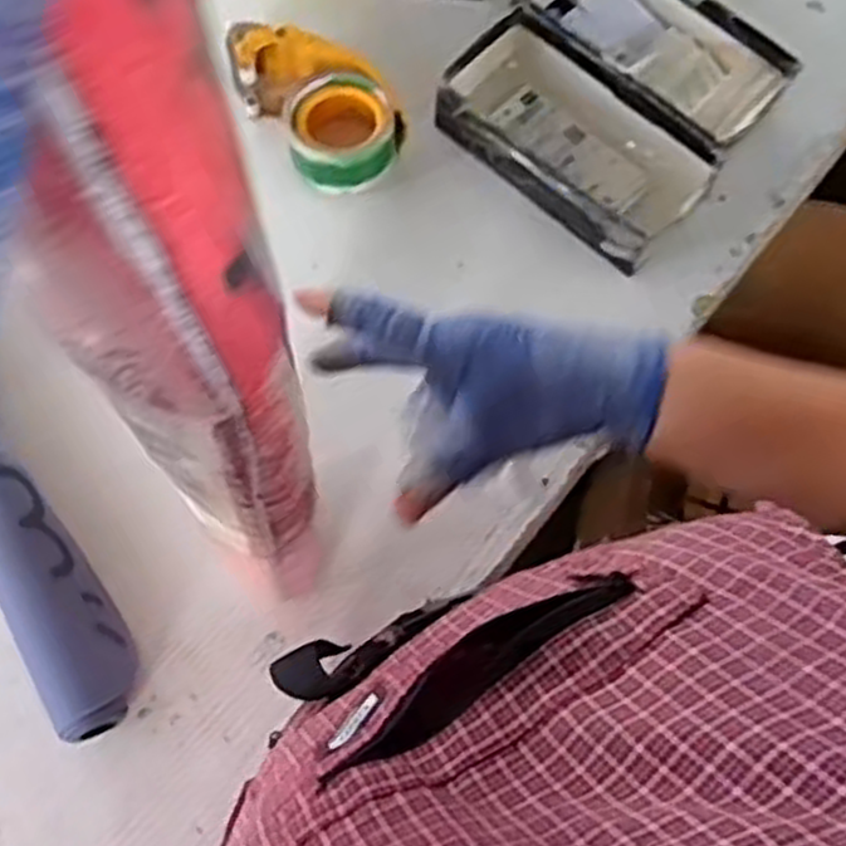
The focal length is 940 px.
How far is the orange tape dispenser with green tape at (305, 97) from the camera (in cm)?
75.1
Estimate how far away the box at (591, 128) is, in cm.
75.5
